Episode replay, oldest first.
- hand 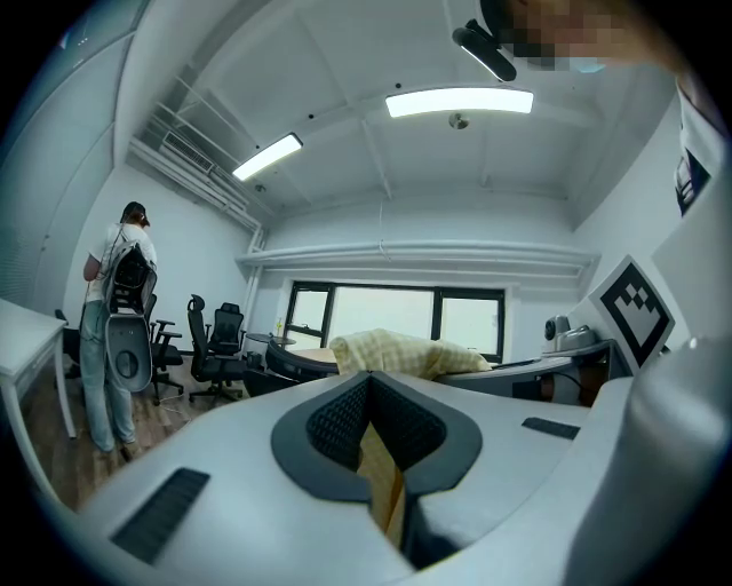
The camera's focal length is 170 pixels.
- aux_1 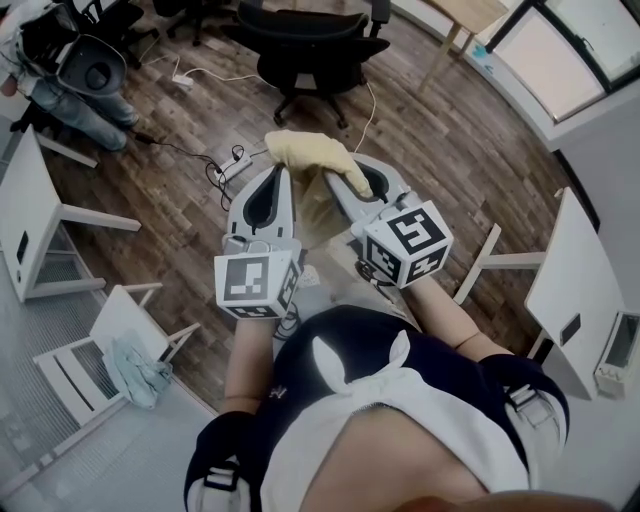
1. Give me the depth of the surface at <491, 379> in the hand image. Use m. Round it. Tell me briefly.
0.1 m or so.
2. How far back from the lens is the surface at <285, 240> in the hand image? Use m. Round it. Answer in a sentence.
That's 3.3 m.
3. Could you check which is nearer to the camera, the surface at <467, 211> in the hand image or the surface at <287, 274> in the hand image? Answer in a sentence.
The surface at <467, 211> in the hand image is closer.
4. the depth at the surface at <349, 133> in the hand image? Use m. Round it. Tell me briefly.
Maybe 1.8 m.
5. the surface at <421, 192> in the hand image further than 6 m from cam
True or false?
false
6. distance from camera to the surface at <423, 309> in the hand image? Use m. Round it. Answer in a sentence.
The surface at <423, 309> in the hand image sits about 2.5 m away.
